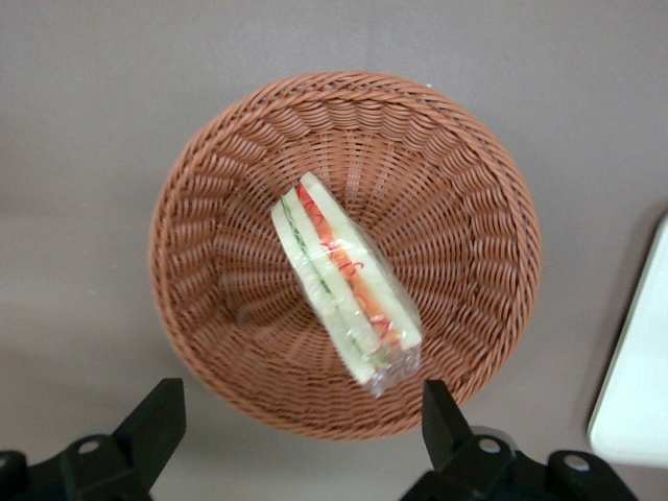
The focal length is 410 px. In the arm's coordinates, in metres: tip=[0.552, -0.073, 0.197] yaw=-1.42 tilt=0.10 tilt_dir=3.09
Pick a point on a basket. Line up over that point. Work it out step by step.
Basket: at (209, 209)
Where the gripper would land: (320, 293)
Offset right in the image ≈ -0.091 m
Offset up in the image ≈ 0.046 m
Image right, in the arm's axes = (cos(yaw), sin(yaw)) = (cos(-1.42), sin(-1.42)) = (0.150, -0.989)
Image up, in the arm's axes = (-sin(yaw), cos(yaw)) = (0.989, 0.150)
Move = offset right × image right + offset up × image up = -0.091 × (0.150, -0.989) + 0.046 × (0.989, 0.150) = (0.032, 0.097) m
Goal = tip + move = (0.552, -0.073) + (0.032, 0.097) = (0.584, 0.024) m
Length of the move = √(0.032² + 0.097²) = 0.102 m
Already lined up (within 0.02 m)? 0.102 ≥ 0.02, so no
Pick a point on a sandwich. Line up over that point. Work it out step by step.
Sandwich: at (344, 282)
Where the gripper would land: (320, 293)
Offset right in the image ≈ 0.015 m
Offset up in the image ≈ 0.008 m
Image right, in the arm's axes = (cos(yaw), sin(yaw)) = (cos(-1.42), sin(-1.42)) = (0.150, -0.989)
Image up, in the arm's axes = (-sin(yaw), cos(yaw)) = (0.989, 0.150)
Move = offset right × image right + offset up × image up = 0.015 × (0.150, -0.989) + 0.008 × (0.989, 0.150) = (0.010, -0.014) m
Goal = tip + move = (0.552, -0.073) + (0.010, -0.014) = (0.562, -0.087) m
Length of the move = √(0.010² + (-0.014)²) = 0.017 m
Already lined up (within 0.02 m)? 0.017 < 0.02, so yes
